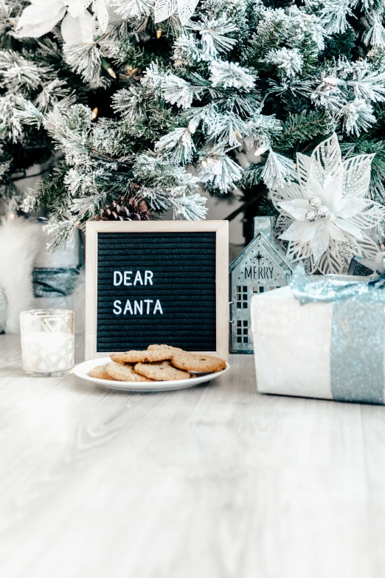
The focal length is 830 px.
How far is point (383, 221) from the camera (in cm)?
157.3
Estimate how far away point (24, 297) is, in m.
1.798
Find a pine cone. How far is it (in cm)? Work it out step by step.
Pixel: (125, 210)
Edge pixels: (95, 217), (147, 207)
Span in the image = √((147 - 95)² + (217 - 207)²) = 53 px
True span ≈ 9.9 cm
Depth = focal length × true span / span in the image = 830 × 9.9 / 53 = 155.0 cm
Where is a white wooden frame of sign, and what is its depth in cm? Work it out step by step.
Pixel: (156, 228)
Edge pixels: (85, 275), (227, 269)
Span in the image = √((227 - 85)² + (275 - 269)²) = 142 px
True span ≈ 25.8 cm
Depth = focal length × true span / span in the image = 830 × 25.8 / 142 = 150.8 cm
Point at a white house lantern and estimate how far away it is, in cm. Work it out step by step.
Pixel: (254, 280)
Edge pixels: (232, 352), (273, 218)
Span in the image = √((273 - 232)² + (352 - 218)²) = 140 px
True span ≈ 26.3 cm
Depth = focal length × true span / span in the image = 830 × 26.3 / 140 = 155.9 cm
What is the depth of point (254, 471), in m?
1.059
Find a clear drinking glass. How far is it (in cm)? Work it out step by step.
Pixel: (47, 342)
Edge pixels: (47, 309), (47, 376)
Span in the image = 376 - 309 = 67 px
True span ≈ 11.5 cm
Depth = focal length × true span / span in the image = 830 × 11.5 / 67 = 142.5 cm
